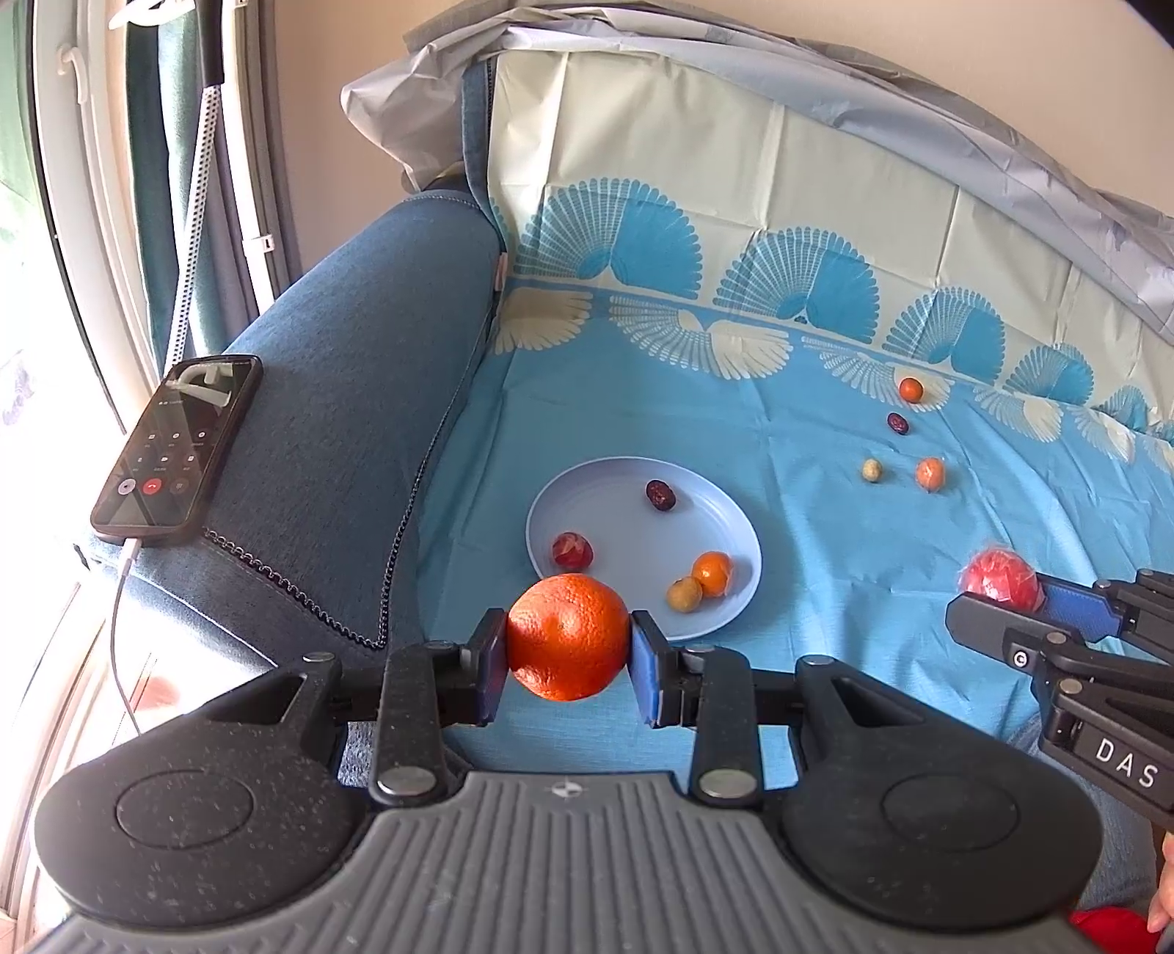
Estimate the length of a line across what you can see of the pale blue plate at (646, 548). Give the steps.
True size ≈ 20.0 cm
Edge pixels: (543, 488), (754, 591)
Size in pixels = sqrt((754 - 543)^2 + (591 - 488)^2) = 235 px
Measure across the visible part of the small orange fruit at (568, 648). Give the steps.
True size ≈ 3.4 cm
Edge pixels: (568, 573), (568, 701)
Size in pixels = 701 - 573 = 128 px
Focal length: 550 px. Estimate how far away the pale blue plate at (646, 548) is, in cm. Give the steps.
Distance from the camera = focal length * true size / size in pixels = 550 * 20.0 / 235 = 46.8 cm
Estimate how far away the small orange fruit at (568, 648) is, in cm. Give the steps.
Distance from the camera = focal length * true size / size in pixels = 550 * 3.4 / 128 = 14.6 cm
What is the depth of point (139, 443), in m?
0.259
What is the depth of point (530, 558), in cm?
41.8
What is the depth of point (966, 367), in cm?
76.1
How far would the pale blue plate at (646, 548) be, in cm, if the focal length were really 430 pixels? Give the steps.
Distance from the camera = focal length * true size / size in pixels = 430 * 20.0 / 235 = 36.6 cm
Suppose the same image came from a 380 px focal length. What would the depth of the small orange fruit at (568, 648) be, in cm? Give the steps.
Distance from the camera = focal length * true size / size in pixels = 380 * 3.4 / 128 = 10.1 cm
